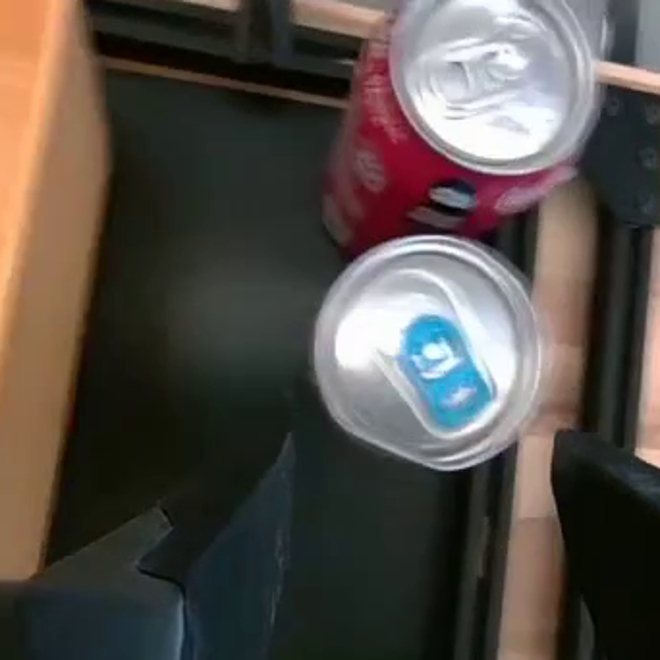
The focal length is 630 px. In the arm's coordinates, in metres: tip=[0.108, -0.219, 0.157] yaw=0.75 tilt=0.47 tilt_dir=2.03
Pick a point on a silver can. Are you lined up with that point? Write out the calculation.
Silver can: at (427, 357)
Where the gripper would land: (390, 447)
Offset right in the image: about 0.009 m
Offset up in the image: about 0.019 m
Image right, in the arm's axes = (cos(yaw), sin(yaw)) = (cos(0.75), sin(0.75)) = (0.732, 0.682)
Image up, in the arm's axes = (-sin(yaw), cos(yaw)) = (-0.682, 0.732)
Move = offset right * image right + offset up * image up = 0.009 * (0.732, 0.682) + 0.019 * (-0.682, 0.732) = (-0.006, 0.020) m
Goal = tip + move = (0.108, -0.219) + (-0.006, 0.020) = (0.102, -0.199) m
Distance to move = sqrt((-0.006)^2 + 0.020^2) = 0.021 m
Lined up (within 0.02 m)? 0.021 >= 0.02, so no
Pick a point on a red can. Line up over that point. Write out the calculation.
Red can: at (471, 114)
Where the gripper would land: (390, 447)
Offset right in the image: about 0.023 m
Offset up in the image: about 0.081 m
Image right, in the arm's axes = (cos(yaw), sin(yaw)) = (cos(0.75), sin(0.75)) = (0.732, 0.682)
Image up, in the arm's axes = (-sin(yaw), cos(yaw)) = (-0.682, 0.732)
Move = offset right * image right + offset up * image up = 0.023 * (0.732, 0.682) + 0.081 * (-0.682, 0.732) = (-0.038, 0.075) m
Goal = tip + move = (0.108, -0.219) + (-0.038, 0.075) = (0.070, -0.144) m
Distance to move = sqrt((-0.038)^2 + 0.075^2) = 0.084 m
Lined up to begin with (within 0.02 m)? 0.084 >= 0.02, so no
